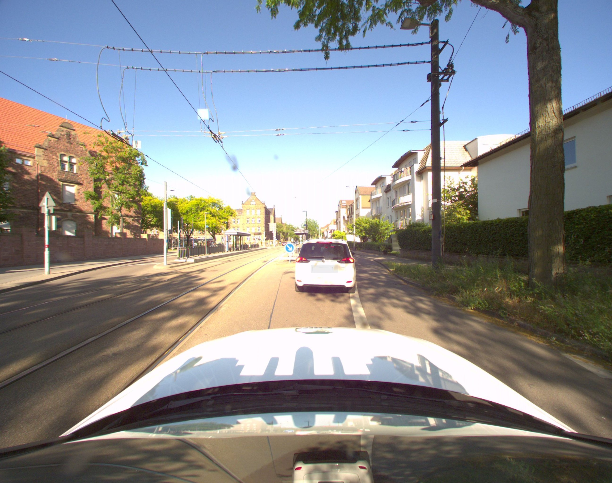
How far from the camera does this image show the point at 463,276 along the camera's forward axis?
19.6 feet

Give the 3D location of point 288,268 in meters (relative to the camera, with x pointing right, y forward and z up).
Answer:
(-1.23, 12.83, -1.59)

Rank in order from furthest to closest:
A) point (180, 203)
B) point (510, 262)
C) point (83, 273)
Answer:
point (180, 203) > point (83, 273) > point (510, 262)

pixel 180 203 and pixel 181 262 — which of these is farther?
pixel 180 203

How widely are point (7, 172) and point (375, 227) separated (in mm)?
33137

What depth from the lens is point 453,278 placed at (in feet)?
19.6

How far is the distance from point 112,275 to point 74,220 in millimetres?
29582

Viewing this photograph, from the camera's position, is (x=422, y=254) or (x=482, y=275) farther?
(x=422, y=254)

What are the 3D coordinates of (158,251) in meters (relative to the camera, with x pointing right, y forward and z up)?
(-21.79, 32.85, -1.57)

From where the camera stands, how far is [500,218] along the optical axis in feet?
31.9

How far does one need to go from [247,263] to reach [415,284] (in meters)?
12.2

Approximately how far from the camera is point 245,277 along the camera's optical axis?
9.92 meters

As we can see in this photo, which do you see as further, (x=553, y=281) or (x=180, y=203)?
(x=180, y=203)

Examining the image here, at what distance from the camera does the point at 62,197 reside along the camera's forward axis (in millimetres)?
30117

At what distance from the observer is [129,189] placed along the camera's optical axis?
3731 centimetres

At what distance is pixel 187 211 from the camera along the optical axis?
5426 cm

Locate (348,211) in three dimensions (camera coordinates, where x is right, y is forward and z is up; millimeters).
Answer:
(10684, 63789, 7833)

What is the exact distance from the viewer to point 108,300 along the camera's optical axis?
632 centimetres

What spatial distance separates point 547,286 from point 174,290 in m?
9.60

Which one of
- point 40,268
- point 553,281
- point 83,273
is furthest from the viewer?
point 40,268

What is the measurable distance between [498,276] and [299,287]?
16.6ft

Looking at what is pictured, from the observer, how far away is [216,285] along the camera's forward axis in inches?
322

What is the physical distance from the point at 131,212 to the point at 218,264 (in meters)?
31.5
